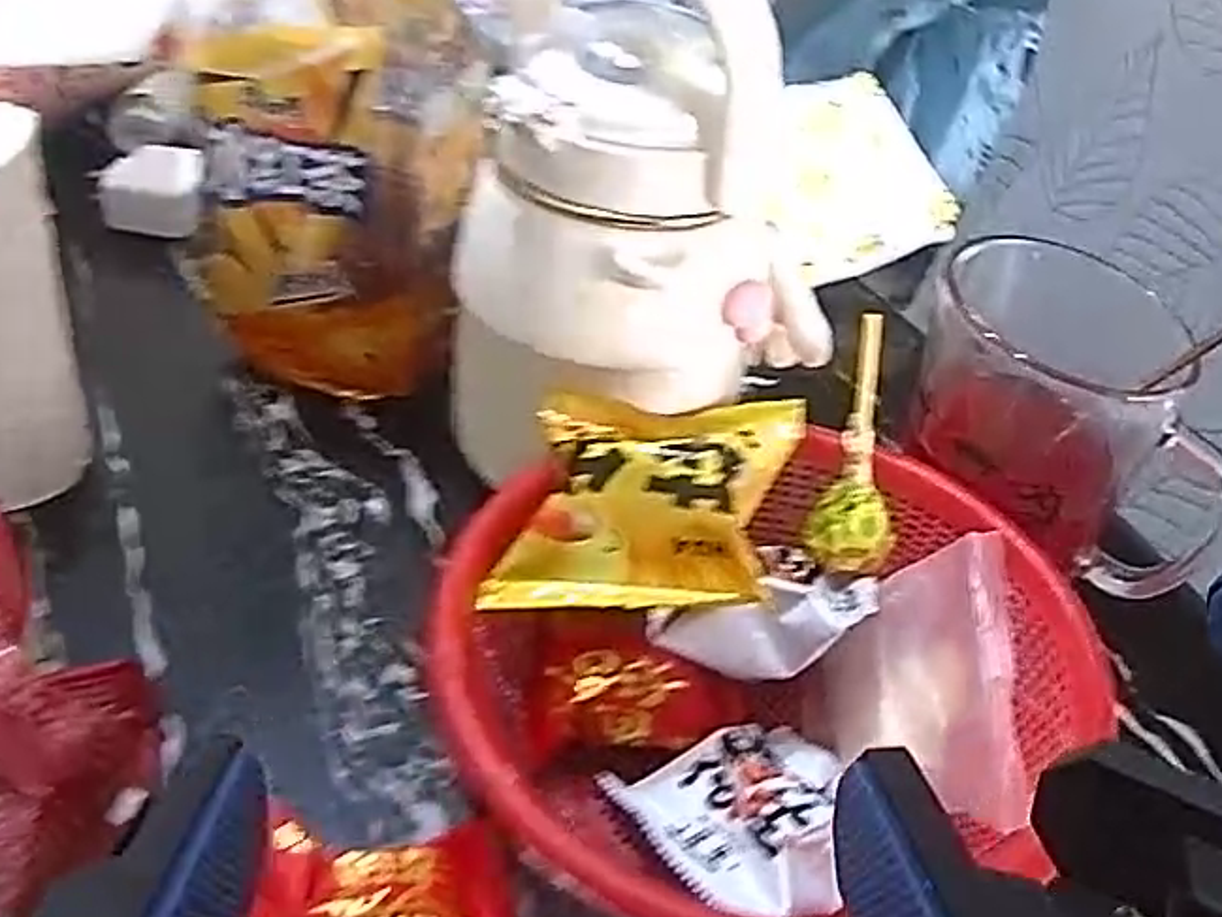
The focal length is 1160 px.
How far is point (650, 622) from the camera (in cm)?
30.7
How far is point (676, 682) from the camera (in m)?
0.308
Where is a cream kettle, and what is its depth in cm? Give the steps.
Pixel: (612, 266)
Endpoints: (467, 208), (783, 153)
Size in the image = √((783 − 467)² + (208 − 153)²) = 321 px
Physical size ≈ 9.5 cm
Distance = focal length × physical size / size in the image = 1160 × 9.5 / 321 = 34.3 cm
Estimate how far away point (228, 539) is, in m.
0.379
